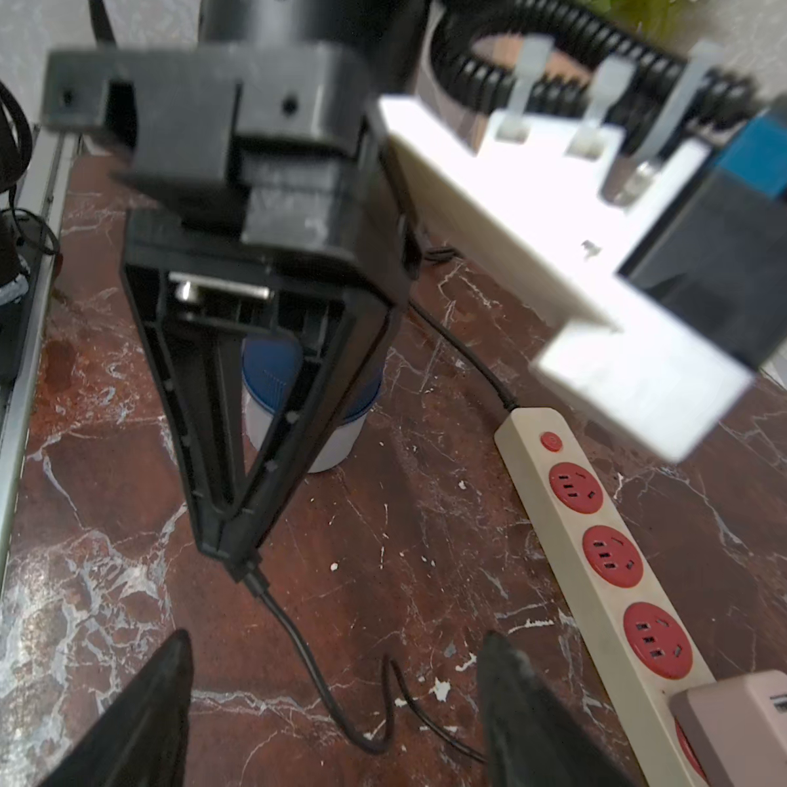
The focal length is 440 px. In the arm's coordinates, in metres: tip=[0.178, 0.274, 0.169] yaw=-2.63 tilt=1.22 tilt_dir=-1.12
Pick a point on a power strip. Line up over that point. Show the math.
Power strip: pixel (645, 657)
Spot straight below the gripper: (278, 756)
Gap right in the image: about 0.192 m
Gap up in the image: about 0.041 m
Image right, in the arm's axes = (cos(yaw), sin(yaw)) = (cos(-2.63), sin(-2.63)) = (-0.872, -0.490)
Image up, in the arm's axes = (-sin(yaw), cos(yaw)) = (0.490, -0.872)
Move = gap right * image right + gap up * image up = 0.192 * (-0.872, -0.490) + 0.041 * (0.490, -0.872) = (-0.147, -0.130) m
Target = tip + move = (0.178, 0.274) + (-0.147, -0.130) = (0.031, 0.144) m
Distance to move = sqrt((-0.147)^2 + (-0.130)^2) = 0.196 m
Lined up already (within 0.02 m)? 0.196 >= 0.02, so no
